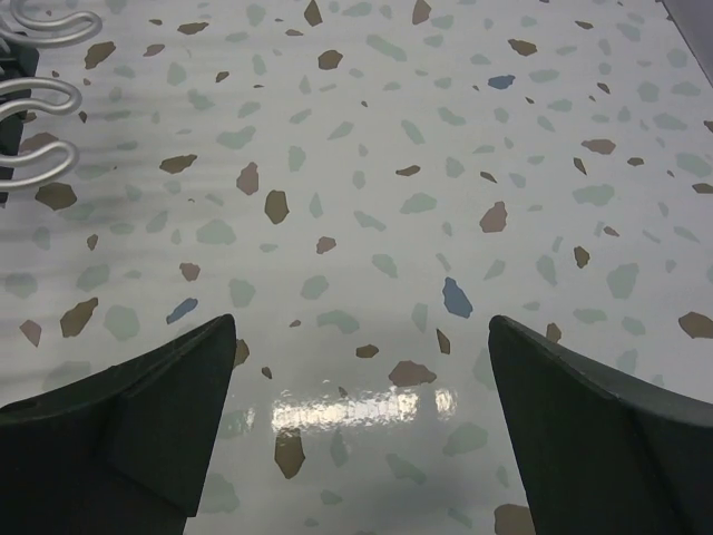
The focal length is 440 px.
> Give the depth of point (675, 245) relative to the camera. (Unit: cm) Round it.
Roughly 24 centimeters.
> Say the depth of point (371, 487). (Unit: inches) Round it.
It's roughly 7 inches from the lens.
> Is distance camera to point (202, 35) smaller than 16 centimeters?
no
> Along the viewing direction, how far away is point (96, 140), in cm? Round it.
Looks like 24 centimeters.
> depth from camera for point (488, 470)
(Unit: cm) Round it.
Roughly 18 centimeters from the viewpoint.
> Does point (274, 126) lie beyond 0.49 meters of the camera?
no
